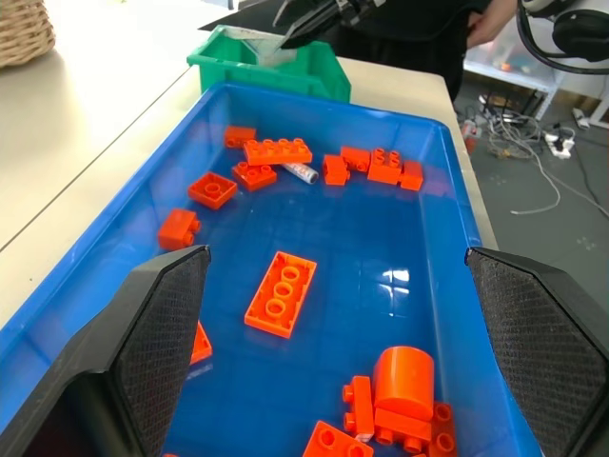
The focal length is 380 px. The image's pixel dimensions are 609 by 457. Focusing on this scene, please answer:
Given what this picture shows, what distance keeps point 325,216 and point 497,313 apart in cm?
23.7

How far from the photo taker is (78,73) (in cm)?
45.9

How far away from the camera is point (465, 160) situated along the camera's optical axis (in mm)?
433

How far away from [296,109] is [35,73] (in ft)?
1.07

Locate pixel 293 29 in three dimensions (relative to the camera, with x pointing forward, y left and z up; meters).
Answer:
(0.422, 0.011, 0.228)

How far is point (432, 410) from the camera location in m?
0.19

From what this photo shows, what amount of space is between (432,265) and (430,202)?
2.48 inches

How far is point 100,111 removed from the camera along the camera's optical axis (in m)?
0.41

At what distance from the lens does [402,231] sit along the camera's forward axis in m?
0.32

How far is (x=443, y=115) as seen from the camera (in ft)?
1.79

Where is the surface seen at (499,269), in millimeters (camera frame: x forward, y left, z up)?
(87, -46, -9)

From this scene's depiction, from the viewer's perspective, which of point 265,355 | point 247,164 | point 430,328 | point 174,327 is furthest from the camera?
point 247,164

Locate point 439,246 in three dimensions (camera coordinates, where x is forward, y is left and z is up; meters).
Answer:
(0.281, -0.101, -0.011)

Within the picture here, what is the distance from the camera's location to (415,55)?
770 millimetres

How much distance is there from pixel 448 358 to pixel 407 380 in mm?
46

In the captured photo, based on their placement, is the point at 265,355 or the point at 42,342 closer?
the point at 42,342

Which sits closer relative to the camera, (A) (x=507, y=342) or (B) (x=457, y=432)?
(A) (x=507, y=342)

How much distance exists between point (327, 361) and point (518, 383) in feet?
0.52

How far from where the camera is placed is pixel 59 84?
433 millimetres

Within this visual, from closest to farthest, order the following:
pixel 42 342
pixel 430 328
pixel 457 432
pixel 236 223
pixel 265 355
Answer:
1. pixel 42 342
2. pixel 457 432
3. pixel 265 355
4. pixel 430 328
5. pixel 236 223

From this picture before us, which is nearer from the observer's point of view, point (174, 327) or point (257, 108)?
point (174, 327)

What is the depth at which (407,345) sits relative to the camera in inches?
9.43

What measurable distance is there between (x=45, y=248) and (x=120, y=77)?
0.29 metres
